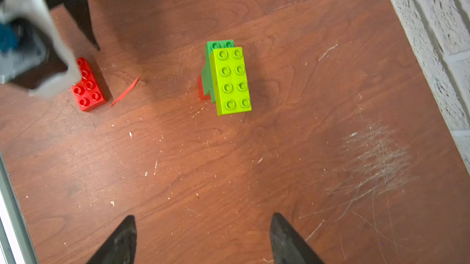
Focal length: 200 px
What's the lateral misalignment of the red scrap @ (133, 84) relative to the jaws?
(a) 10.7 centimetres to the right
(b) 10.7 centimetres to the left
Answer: b
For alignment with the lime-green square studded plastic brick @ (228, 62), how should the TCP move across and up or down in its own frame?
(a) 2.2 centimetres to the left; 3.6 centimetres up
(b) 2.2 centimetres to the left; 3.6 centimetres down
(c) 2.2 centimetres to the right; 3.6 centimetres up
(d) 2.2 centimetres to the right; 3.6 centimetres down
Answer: c
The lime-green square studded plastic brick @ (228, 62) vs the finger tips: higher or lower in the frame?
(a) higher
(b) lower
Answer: a
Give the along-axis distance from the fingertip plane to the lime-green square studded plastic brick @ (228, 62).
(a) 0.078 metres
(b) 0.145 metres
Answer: b
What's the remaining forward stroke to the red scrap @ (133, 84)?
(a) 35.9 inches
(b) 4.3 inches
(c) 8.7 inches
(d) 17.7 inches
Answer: c
